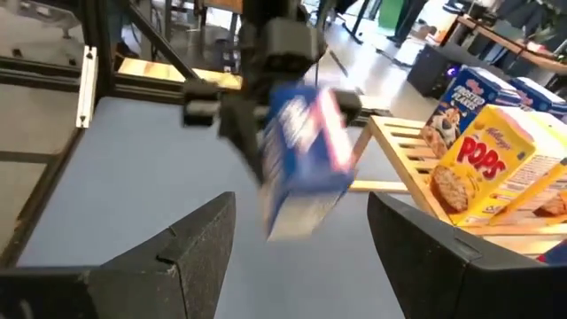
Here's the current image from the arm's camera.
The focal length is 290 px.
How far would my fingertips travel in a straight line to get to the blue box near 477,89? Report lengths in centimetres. approx 37.6 centimetres
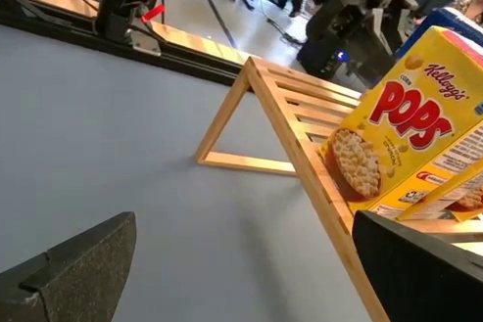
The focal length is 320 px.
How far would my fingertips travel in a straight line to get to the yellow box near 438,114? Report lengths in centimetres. approx 15.5 centimetres
